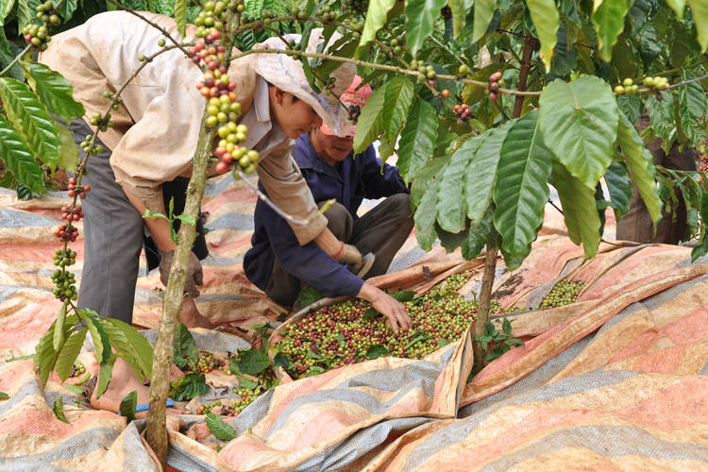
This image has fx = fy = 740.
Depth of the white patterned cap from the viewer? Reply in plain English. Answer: Around 208 cm.
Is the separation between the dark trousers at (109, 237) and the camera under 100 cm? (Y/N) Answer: N
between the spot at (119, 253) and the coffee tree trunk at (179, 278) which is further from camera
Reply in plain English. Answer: That's the spot at (119, 253).
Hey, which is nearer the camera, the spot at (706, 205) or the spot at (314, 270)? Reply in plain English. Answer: the spot at (706, 205)
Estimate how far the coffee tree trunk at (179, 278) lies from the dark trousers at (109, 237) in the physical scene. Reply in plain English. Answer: I get 73 cm.
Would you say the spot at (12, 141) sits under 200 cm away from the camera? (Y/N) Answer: Y
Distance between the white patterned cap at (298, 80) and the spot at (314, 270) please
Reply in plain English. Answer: Best guess: 95 cm.
